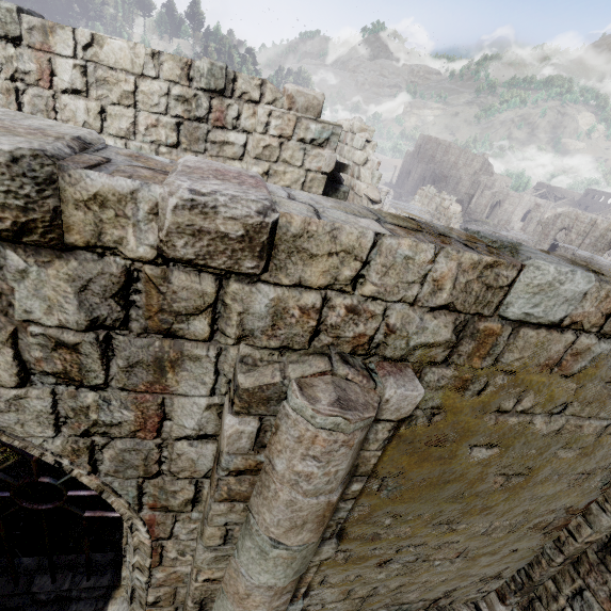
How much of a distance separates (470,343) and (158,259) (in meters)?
2.30

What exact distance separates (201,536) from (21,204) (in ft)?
9.62

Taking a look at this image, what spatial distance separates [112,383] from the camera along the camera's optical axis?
2165 mm

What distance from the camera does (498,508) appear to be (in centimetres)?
426

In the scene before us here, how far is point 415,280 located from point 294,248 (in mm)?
848

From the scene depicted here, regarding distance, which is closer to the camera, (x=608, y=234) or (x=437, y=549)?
(x=437, y=549)

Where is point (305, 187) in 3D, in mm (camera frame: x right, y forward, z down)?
(-10, 5675, -1962)

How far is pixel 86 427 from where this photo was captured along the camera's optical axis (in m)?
2.30

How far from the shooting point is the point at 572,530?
5073mm

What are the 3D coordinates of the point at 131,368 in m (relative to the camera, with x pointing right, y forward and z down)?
(-1.11, 2.14, 0.40)

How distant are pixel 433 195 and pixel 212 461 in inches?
942

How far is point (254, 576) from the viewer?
2837 mm

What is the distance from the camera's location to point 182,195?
1.65 meters

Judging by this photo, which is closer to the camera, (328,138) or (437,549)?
(437,549)

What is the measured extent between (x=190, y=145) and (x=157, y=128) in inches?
19.4

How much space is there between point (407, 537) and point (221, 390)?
3380 mm

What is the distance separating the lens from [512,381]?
9.84ft

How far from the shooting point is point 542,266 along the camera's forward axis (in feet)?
7.76

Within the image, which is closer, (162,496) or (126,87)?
(162,496)

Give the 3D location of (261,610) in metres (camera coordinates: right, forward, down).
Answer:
(-0.40, 3.05, 2.75)

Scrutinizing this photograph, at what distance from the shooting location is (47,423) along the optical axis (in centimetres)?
222

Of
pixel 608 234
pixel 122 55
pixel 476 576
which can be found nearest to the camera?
pixel 122 55

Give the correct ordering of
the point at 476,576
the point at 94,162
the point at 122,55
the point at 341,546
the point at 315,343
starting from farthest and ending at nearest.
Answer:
the point at 476,576
the point at 122,55
the point at 341,546
the point at 315,343
the point at 94,162
